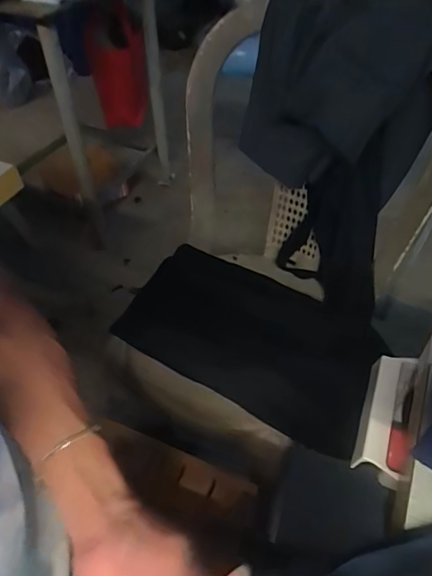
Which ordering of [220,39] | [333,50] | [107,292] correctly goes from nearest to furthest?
[333,50] < [220,39] < [107,292]

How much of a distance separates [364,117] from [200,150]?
299mm

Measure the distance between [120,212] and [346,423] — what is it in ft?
4.77

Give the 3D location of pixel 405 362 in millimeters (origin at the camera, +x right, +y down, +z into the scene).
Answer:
(190, 75, 445)

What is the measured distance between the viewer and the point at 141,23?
1.55m

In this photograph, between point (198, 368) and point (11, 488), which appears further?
point (198, 368)

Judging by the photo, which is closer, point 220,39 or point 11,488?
point 11,488

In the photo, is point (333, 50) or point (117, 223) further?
point (117, 223)

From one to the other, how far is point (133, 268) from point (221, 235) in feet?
1.24

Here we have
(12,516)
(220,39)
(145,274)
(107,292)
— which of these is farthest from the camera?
(145,274)

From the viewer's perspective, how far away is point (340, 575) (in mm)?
276

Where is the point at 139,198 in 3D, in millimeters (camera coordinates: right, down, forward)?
(-325, -377, 1871)

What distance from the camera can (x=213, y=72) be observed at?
741mm

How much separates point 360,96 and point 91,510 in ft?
2.24

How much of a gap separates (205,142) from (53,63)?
0.65 m

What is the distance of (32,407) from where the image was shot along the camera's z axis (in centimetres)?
36.4

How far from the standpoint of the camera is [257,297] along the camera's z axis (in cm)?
83.7

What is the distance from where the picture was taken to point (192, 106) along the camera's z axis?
791mm

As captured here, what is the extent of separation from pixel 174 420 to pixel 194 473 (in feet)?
0.30

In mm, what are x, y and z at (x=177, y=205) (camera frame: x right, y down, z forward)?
(-157, -335, 1806)

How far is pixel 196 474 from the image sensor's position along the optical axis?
64.4cm

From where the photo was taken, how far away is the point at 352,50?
1.901ft

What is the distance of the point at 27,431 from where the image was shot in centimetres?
35.5
